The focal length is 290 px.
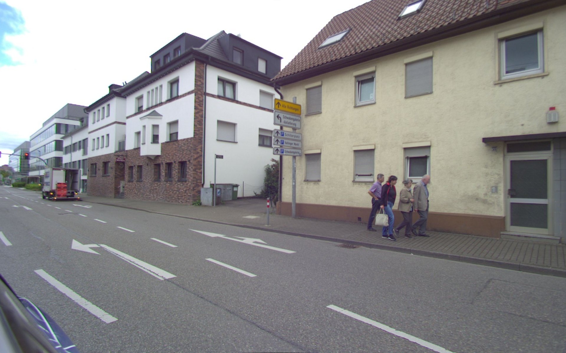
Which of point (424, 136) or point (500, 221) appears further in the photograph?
point (424, 136)

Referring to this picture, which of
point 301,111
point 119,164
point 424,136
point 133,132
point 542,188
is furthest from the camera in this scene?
point 119,164

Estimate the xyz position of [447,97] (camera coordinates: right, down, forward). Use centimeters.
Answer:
(506, -229, 881)

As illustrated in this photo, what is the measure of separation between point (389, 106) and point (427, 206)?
3.62 m

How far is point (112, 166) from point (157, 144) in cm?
1035

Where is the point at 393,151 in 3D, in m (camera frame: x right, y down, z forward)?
(3.85, -0.78, 9.84)

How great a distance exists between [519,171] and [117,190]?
30166mm

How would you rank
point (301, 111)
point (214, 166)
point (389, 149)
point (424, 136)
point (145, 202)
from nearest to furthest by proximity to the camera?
point (424, 136) < point (389, 149) < point (301, 111) < point (214, 166) < point (145, 202)

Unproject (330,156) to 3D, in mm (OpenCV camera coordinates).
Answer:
(2026, -737, 11549)

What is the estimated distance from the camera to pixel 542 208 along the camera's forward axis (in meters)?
7.42

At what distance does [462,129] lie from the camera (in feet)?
27.8

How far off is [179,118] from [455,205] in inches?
665

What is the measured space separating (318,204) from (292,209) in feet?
4.47

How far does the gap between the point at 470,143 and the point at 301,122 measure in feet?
20.2

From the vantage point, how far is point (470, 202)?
8.32 meters

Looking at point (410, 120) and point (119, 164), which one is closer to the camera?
point (410, 120)

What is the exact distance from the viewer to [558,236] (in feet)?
22.9

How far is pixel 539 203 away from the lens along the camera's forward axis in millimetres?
7483

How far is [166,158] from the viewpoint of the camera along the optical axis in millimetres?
20888

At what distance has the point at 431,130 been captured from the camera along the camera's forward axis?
9.05 m

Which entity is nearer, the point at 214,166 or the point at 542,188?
the point at 542,188

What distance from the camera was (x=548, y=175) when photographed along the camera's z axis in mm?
7260

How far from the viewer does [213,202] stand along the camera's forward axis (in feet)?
56.4
